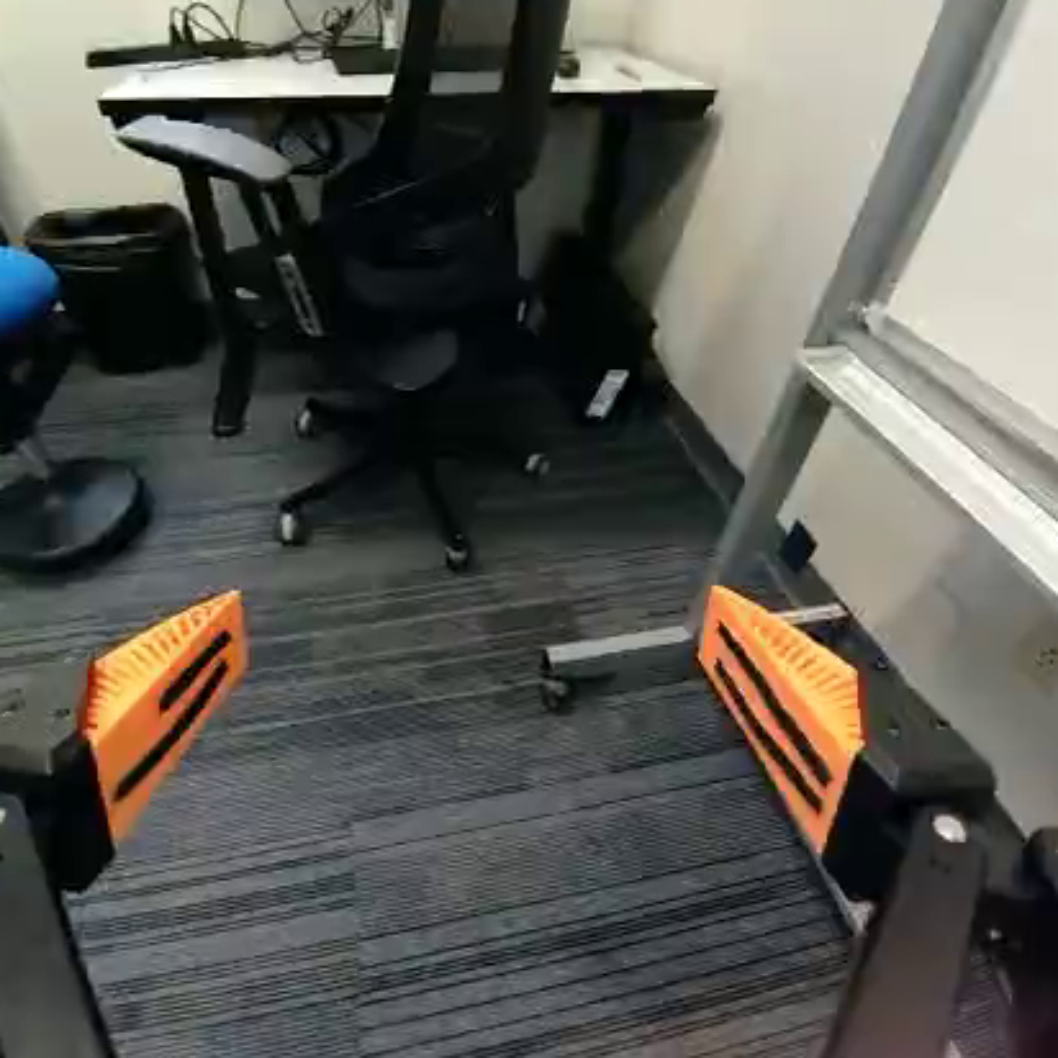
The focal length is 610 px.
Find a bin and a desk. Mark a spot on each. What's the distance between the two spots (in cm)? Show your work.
Bin: at (121, 288), depth ≈ 164.1 cm
Desk: at (363, 83), depth ≈ 124.2 cm
Difference across the image ≈ 77.2 cm
Depth difference = 164.1 - 124.2 = 39.9 cm
Total distance = √(difference across the image² + depth difference²) = √(77.2² + 39.9²) = 86.9 cm
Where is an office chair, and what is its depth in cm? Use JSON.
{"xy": [437, 211], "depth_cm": 90.7}
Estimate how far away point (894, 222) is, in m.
0.569
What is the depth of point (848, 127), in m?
1.008
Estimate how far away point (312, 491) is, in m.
1.343
